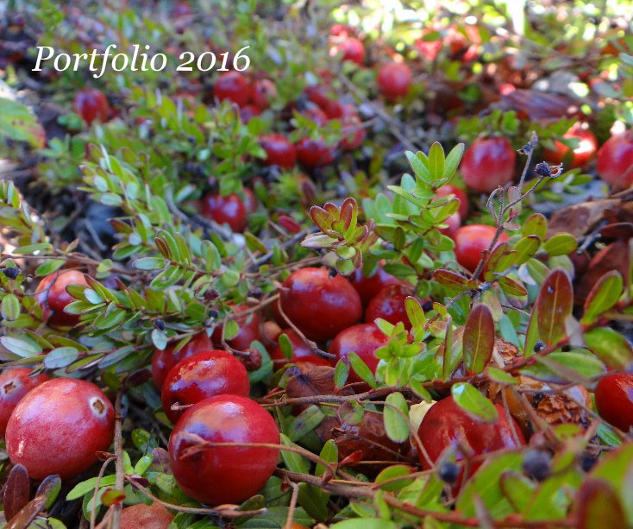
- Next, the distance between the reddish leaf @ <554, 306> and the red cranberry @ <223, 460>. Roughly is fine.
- About 57 mm.
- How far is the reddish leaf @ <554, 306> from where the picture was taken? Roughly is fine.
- Maybe 101 mm.
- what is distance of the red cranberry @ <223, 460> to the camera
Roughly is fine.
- It's roughly 111 mm from the lens.
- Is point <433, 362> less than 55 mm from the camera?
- no
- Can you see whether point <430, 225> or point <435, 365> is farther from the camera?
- Point <430, 225> sits farther back.
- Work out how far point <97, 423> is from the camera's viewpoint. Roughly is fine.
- It's 132 mm away.
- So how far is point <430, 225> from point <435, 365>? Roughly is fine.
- My estimate is 37 mm.
